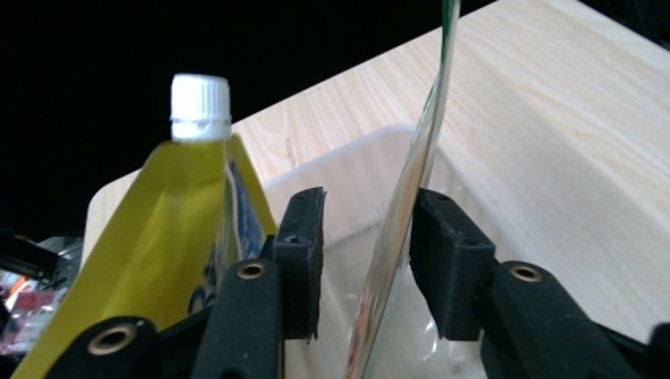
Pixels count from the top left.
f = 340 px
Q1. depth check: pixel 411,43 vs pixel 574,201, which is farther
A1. pixel 411,43

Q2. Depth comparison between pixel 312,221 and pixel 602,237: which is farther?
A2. pixel 602,237

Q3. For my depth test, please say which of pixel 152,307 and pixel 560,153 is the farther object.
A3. pixel 560,153

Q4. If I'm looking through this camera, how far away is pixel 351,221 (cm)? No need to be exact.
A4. approximately 29 cm

